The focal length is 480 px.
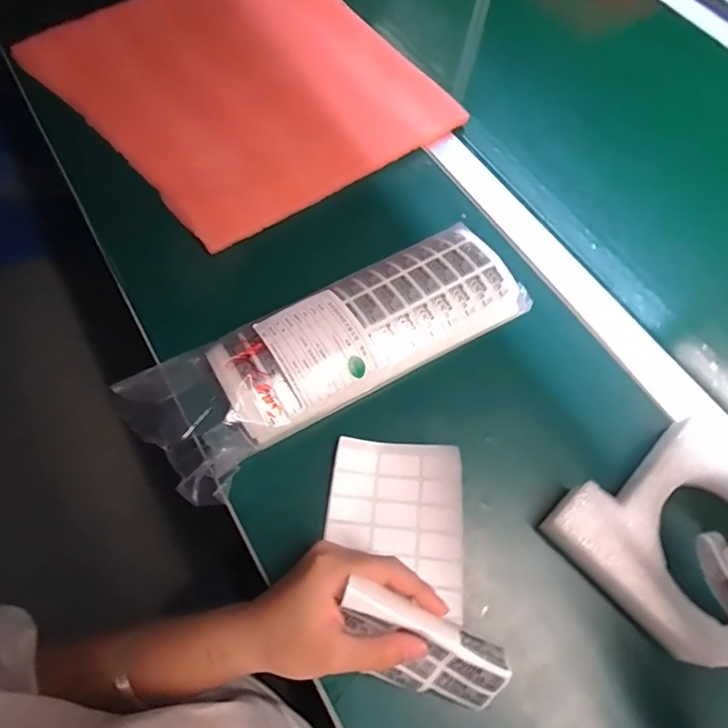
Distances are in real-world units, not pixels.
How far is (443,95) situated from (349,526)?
47.3 centimetres

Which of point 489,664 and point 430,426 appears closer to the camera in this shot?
point 489,664

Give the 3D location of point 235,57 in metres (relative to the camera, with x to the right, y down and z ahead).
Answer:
(-0.131, -0.313, 0.489)

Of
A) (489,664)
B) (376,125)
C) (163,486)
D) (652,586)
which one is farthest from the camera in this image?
(163,486)

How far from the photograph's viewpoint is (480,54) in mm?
1037

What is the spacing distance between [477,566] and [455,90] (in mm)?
1099

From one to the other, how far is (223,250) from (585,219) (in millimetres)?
982

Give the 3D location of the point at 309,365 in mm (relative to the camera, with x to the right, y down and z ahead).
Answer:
(-44, 1, 382)

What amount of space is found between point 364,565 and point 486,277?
0.875 feet

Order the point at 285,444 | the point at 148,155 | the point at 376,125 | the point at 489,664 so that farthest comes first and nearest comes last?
1. the point at 376,125
2. the point at 148,155
3. the point at 285,444
4. the point at 489,664

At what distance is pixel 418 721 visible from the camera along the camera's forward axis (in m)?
0.324

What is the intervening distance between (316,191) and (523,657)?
44.7 cm

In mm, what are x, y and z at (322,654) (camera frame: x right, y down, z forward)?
(-25, 172, 283)

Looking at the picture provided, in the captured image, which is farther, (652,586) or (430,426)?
(430,426)

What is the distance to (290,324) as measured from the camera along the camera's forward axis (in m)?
0.398

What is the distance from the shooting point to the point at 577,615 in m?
0.347

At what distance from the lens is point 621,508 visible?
0.336 m

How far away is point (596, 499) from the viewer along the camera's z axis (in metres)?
0.340

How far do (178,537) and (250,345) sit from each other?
65.6cm

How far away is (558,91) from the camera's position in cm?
101.0

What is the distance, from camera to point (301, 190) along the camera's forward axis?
1.602ft

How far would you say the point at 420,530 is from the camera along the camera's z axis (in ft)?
1.190

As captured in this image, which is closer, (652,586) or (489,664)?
(489,664)
